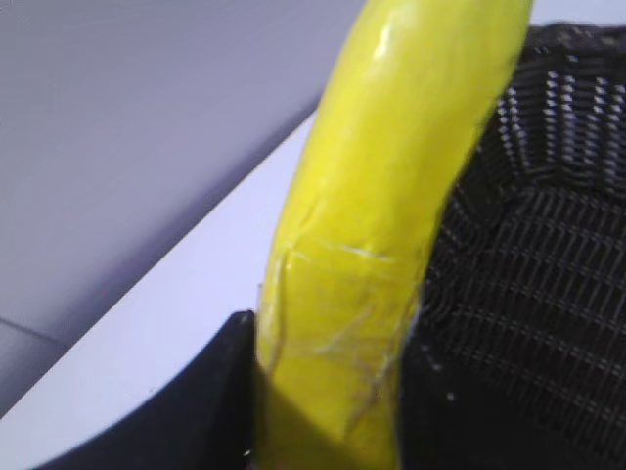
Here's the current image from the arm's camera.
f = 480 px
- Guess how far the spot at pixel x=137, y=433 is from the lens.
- About 70 mm.
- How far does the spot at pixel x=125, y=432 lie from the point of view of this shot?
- Approximately 71 mm.
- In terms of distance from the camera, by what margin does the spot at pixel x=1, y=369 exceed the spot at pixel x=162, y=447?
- Depth difference is 403 mm.
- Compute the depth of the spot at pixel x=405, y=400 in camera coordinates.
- Roughly 101 mm from the viewpoint.
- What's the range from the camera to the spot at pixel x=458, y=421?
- 74 mm or so.
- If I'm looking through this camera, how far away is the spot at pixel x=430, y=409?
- Looks like 84 mm.
